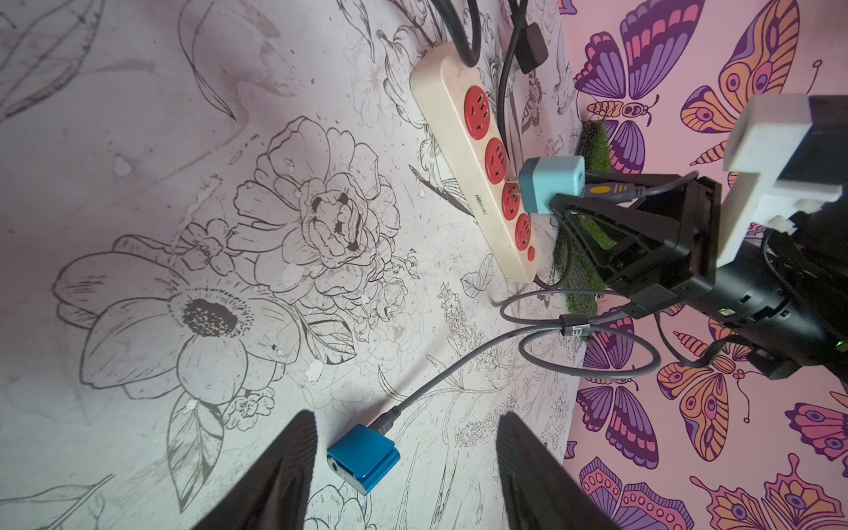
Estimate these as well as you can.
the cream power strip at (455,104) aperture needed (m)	0.051
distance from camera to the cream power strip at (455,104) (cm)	21.3
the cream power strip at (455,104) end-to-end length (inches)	9.7
